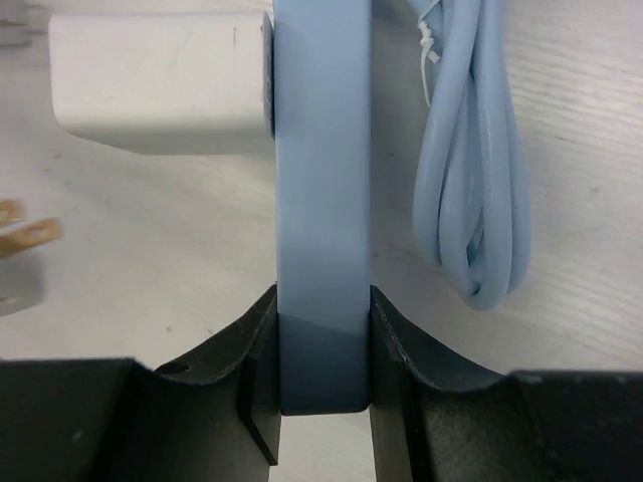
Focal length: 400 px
depth of the blue strip @ x=322, y=191
0.104 metres
depth of point x=577, y=161
0.126 metres
depth of point x=217, y=46
0.091 metres
depth of point x=277, y=138
0.101 metres
depth of point x=114, y=458
0.038 metres
depth of point x=387, y=102
0.144 metres
What's the range from the camera to point x=453, y=181?
0.114 metres
